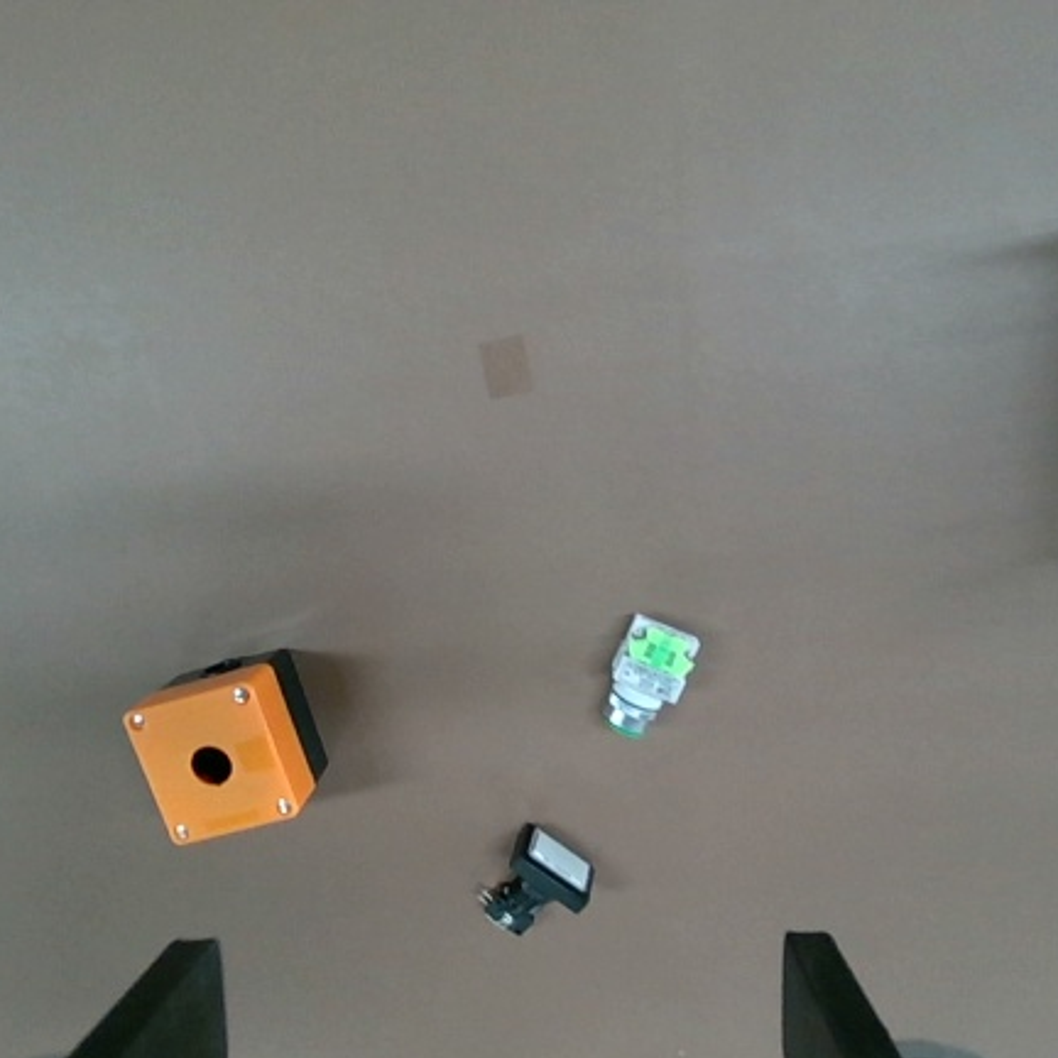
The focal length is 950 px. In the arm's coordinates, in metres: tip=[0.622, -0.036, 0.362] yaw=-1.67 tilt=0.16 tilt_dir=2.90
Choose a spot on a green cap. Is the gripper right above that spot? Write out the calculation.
Green cap: pixel (657, 657)
Going straight down, the gripper lands at: (565, 546)
Offset right in the picture ≈ 0.049 m
Offset up in the picture ≈ -0.056 m
Picture right, in the arm's axes = (cos(yaw), sin(yaw)) = (cos(-1.67), sin(-1.67)) = (-0.099, -0.995)
Picture up, in the arm's axes = (-sin(yaw), cos(yaw)) = (0.995, -0.099)
Move = offset right * picture right + offset up * picture up = 0.049 * (-0.099, -0.995) + (-0.056) * (0.995, -0.099) = (-0.061, -0.043) m
Target = tip + move = (0.622, -0.036) + (-0.061, -0.043) = (0.561, -0.079) m
Length of the move = sqrt((-0.061)^2 + (-0.043)^2) = 0.075 m
Lined up (within 0.02 m)? 0.075 >= 0.02, so no
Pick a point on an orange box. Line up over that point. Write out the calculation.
Orange box: pixel (219, 753)
Going straight down, the gripper lands at: (565, 546)
Offset right in the picture ≈ -0.184 m
Offset up in the picture ≈ -0.098 m
Picture right, in the arm's axes = (cos(yaw), sin(yaw)) = (cos(-1.67), sin(-1.67)) = (-0.099, -0.995)
Picture up, in the arm's axes = (-sin(yaw), cos(yaw)) = (0.995, -0.099)
Move = offset right * picture right + offset up * picture up = -0.184 * (-0.099, -0.995) + (-0.098) * (0.995, -0.099) = (-0.079, 0.193) m
Target = tip + move = (0.622, -0.036) + (-0.079, 0.193) = (0.543, 0.157) m
Length of the move = sqrt((-0.079)^2 + 0.193^2) = 0.209 m
Lined up before moving (within 0.02 m)? 0.209 >= 0.02, so no
